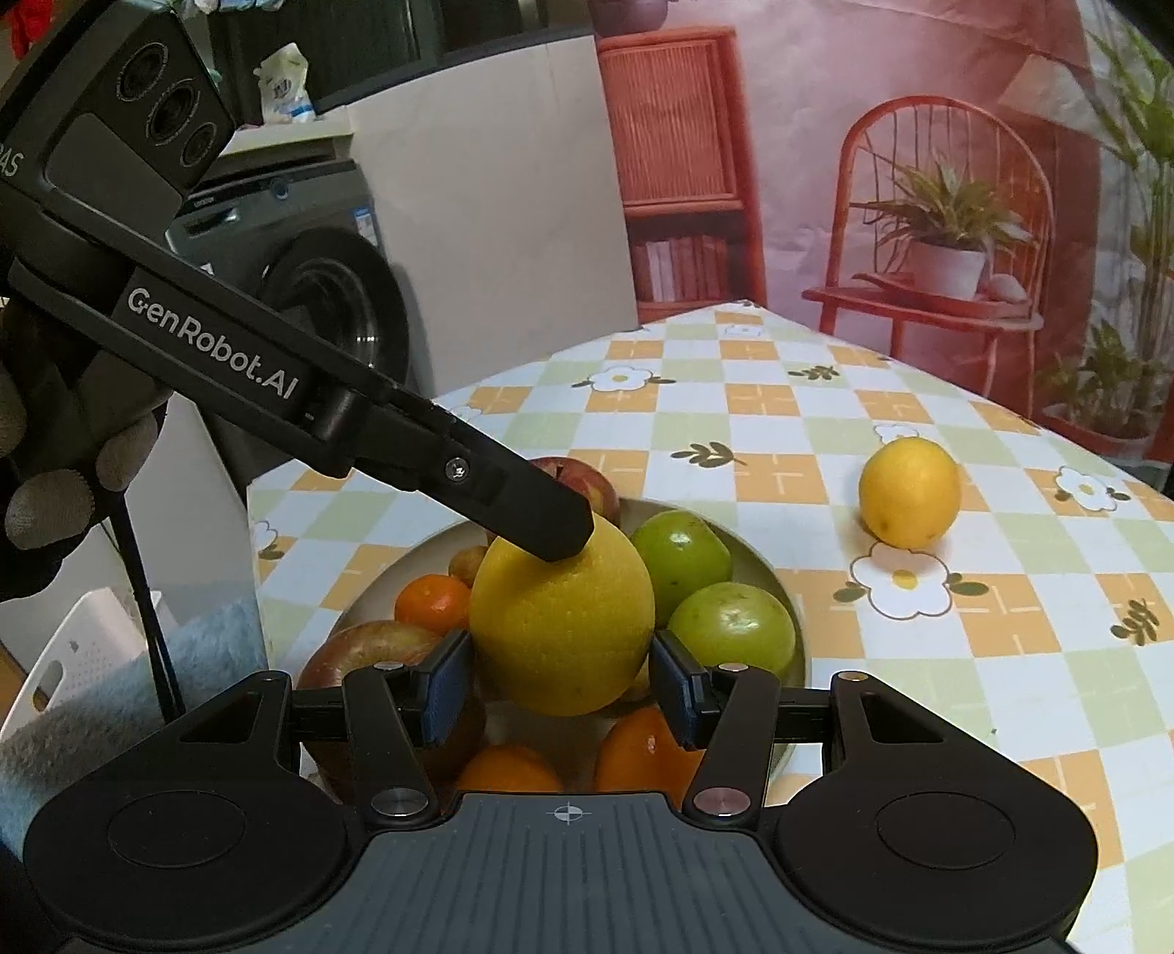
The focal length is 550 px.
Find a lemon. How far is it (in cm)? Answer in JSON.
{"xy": [560, 634], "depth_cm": 12.2}
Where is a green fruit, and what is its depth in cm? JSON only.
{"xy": [727, 621], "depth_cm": 17.3}
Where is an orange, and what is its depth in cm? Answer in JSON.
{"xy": [434, 601], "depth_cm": 22.2}
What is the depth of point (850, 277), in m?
0.702
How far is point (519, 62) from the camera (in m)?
0.843
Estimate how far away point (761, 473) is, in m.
0.317
